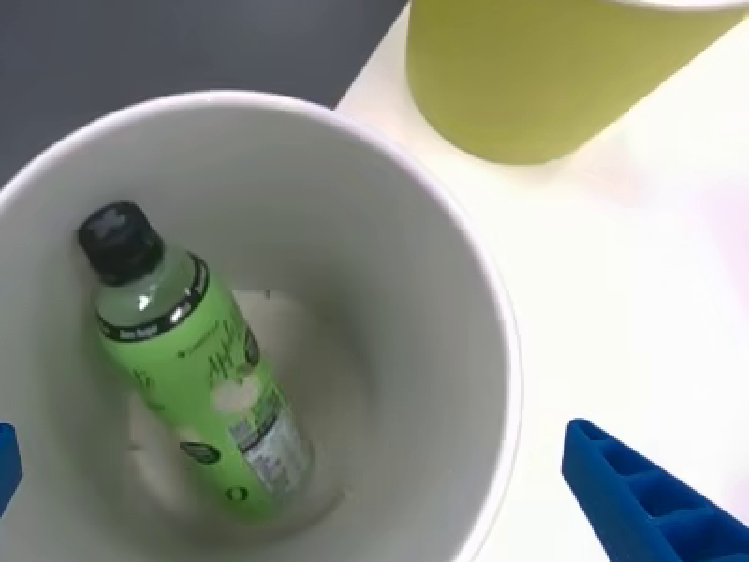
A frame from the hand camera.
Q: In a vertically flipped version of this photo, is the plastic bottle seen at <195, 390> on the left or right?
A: left
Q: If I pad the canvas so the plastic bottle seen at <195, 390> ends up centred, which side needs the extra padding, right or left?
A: left
